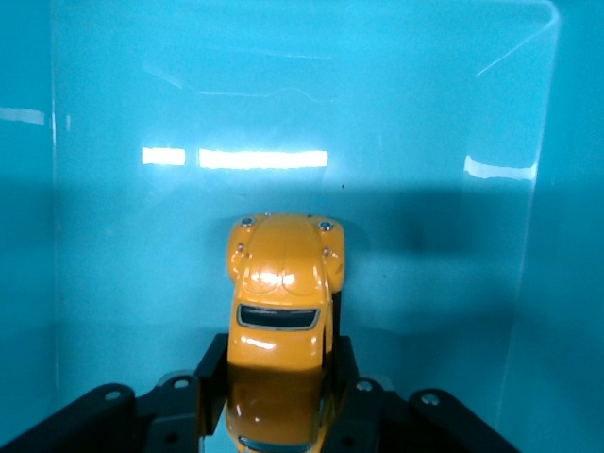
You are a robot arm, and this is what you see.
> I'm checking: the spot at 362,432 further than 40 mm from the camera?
yes
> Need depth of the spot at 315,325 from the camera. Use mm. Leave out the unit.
131
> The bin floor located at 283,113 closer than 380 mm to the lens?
yes
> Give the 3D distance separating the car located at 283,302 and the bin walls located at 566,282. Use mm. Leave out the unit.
109
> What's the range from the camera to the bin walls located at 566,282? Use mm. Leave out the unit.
140
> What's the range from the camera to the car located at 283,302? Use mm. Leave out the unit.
134
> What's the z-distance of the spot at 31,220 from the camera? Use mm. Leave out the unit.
158
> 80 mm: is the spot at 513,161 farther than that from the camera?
yes
